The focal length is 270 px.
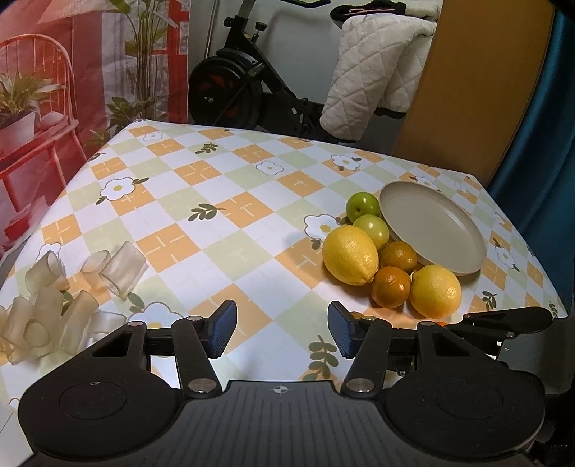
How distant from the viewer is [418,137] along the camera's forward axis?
2.155ft

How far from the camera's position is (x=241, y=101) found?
1.154 meters

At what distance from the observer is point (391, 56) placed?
0.634m

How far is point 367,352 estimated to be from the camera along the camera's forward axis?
0.252 ft

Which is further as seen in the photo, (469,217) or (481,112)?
(481,112)

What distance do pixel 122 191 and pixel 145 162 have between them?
8.1cm

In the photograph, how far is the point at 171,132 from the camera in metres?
0.475

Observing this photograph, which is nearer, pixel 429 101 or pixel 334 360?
pixel 334 360

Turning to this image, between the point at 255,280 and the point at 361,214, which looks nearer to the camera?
the point at 255,280

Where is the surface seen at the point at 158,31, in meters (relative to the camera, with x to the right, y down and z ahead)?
(-0.442, -0.762, 0.662)

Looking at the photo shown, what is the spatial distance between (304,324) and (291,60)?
4.652 feet

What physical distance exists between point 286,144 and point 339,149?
0.114 metres

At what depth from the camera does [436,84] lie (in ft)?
1.751

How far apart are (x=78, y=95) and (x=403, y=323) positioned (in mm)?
982

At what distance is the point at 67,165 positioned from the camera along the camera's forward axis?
645 millimetres

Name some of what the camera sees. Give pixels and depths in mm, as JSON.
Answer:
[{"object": "quilted white cloth", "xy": [374, 72], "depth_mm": 683}]

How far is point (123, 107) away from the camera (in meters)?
0.748

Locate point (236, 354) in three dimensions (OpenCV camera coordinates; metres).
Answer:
(-0.039, 0.095, 0.214)
